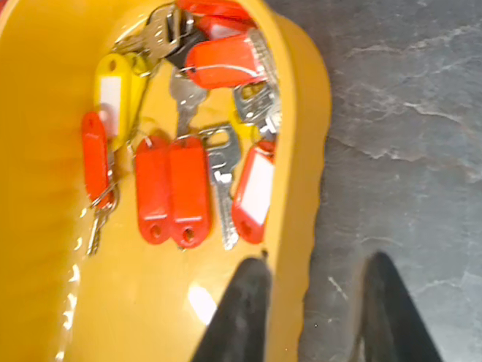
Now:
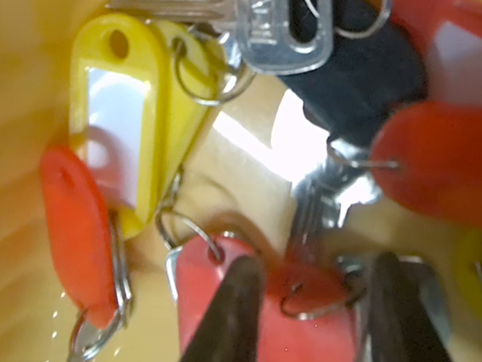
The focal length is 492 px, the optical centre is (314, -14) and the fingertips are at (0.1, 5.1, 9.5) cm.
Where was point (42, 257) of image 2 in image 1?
[79, 178]
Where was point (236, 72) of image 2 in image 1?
[155, 65]
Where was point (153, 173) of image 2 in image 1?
[125, 117]
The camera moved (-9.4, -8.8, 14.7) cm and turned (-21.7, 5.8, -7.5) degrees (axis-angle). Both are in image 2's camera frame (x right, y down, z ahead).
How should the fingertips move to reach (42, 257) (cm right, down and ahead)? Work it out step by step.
Match in image 1: (79, 178)
Lens distortion: small
Corrected for the turn = (79, 178) rotated by (21.7, -5.8, 7.5) degrees = (20, -47)
Disparity in y = -47 - 257 = -304 px
Pixels from centre = -47 - (-14) = -33 px
Depth = (focal length * move down - pixels from centre * move ahead) / disparity = (492 * (-8.8) - (-33) * 14.7) / (-304) = (-4329.6 - (-485.1)) / (-304) = -3844.5 / (-304) = 12.6 cm
Right of the camera: about -7.0 cm
Down from the camera: about 6.5 cm
From the fingertips = (right, down, depth) - fingertips = (-7.0, 6.5, 12.6) - (0.1, 5.1, 9.5) = (-7.1, 1.4, 3.1) cm
Is that point where the fingertips would close? no
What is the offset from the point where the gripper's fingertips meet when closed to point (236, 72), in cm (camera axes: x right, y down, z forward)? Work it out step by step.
Match in image 1: (155, 65)
Lens distortion: small
Corrected for the turn = (155, 65) rotated by (21.7, -5.8, 7.5) degrees = (97, -151)
Disparity in y = -151 - 72 = -223 px
Pixels from centre = -151 - (-14) = -137 px
Depth = (focal length * move down - pixels from centre * move ahead) / disparity = (492 * (-8.8) - (-137) * 14.7) / (-223) = (-4329.6 - (-2013.9)) / (-223) = -2315.7 / (-223) = 10.4 cm
Right of the camera = (x - centre x) * depth / focal length = (236 - 314) * 10.4 / 492 = -1.6 cm
Down from the camera = (y - centre y) * depth / focal length = (72 - (-14)) * 10.4 / 492 = 1.8 cm
From the fingertips = (right, down, depth) - fingertips = (-1.6, 1.8, 10.4) - (0.1, 5.1, 9.5) = (-1.7, -3.3, 0.9) cm
Is that point where the fingertips would close? no
